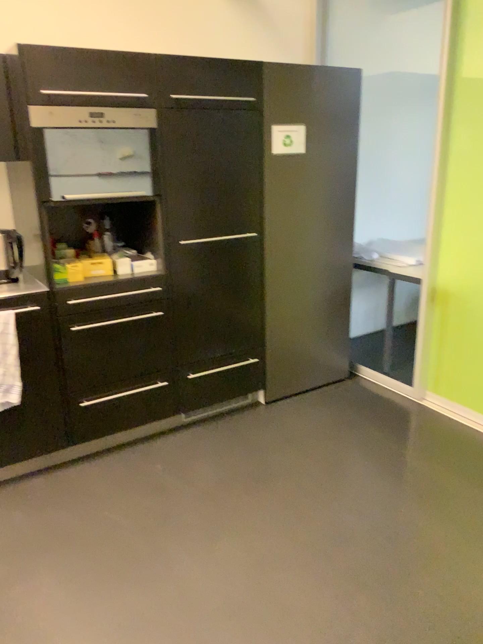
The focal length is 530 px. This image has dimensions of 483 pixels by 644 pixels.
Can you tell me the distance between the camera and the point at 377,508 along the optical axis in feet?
7.44

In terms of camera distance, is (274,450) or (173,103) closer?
(173,103)

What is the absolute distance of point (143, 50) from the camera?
2895 millimetres

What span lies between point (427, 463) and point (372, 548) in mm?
709

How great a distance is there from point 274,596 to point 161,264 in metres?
1.55

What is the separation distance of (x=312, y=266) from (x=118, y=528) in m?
1.78

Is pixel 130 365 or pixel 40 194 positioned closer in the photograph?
pixel 40 194

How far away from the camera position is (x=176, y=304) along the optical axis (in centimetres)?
273

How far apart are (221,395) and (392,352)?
6.23 feet

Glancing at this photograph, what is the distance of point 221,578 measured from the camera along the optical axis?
1.91 metres

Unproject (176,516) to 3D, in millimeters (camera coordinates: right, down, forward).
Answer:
(-271, 845, 2246)

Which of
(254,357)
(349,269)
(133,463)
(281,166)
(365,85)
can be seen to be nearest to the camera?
(133,463)

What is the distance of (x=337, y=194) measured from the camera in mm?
3139

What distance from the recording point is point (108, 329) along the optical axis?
2564 mm

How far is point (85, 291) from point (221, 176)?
887 mm

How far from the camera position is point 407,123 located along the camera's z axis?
4109 millimetres

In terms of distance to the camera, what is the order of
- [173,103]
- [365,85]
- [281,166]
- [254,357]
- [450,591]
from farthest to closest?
[365,85] > [254,357] > [281,166] > [173,103] > [450,591]

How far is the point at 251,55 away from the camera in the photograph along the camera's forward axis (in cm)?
328

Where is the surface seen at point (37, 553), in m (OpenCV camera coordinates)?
(-0.77, 0.91, 2.04)

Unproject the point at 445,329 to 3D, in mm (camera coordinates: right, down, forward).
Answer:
(1172, 84, 3053)

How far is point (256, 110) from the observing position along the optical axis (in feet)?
8.87

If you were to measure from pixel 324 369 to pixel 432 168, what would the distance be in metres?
1.37

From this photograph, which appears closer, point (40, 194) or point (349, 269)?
point (40, 194)
